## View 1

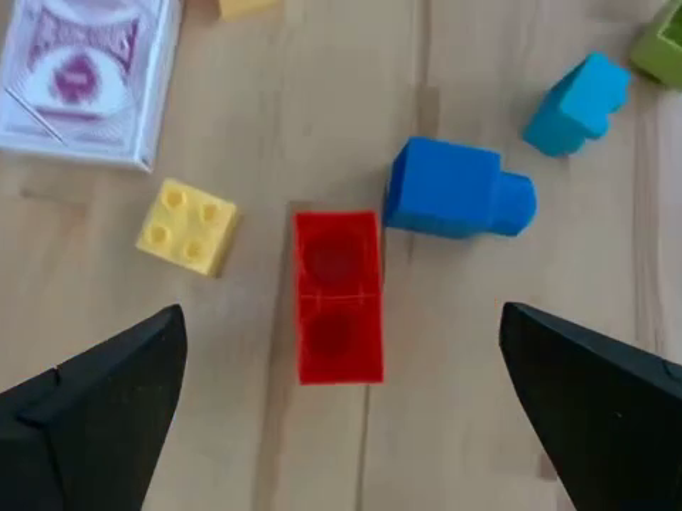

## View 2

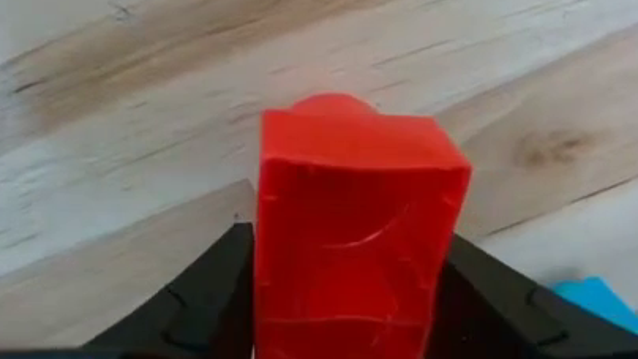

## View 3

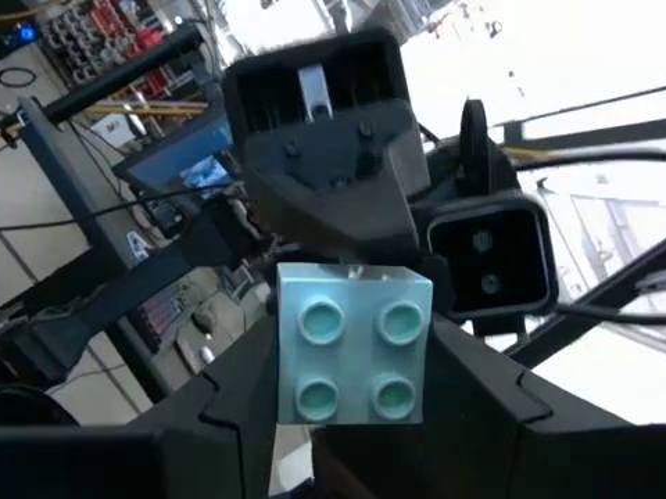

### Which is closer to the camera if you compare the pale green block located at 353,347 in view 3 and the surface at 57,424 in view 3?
pale green block located at 353,347 in view 3

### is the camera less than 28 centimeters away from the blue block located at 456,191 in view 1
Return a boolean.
True

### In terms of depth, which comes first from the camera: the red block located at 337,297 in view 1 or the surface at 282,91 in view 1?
red block located at 337,297 in view 1

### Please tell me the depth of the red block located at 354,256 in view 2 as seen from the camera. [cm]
8.1

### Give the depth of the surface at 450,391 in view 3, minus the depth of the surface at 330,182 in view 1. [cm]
-13.3

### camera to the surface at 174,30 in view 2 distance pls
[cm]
9.8

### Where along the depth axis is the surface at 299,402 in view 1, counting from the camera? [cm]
20.0

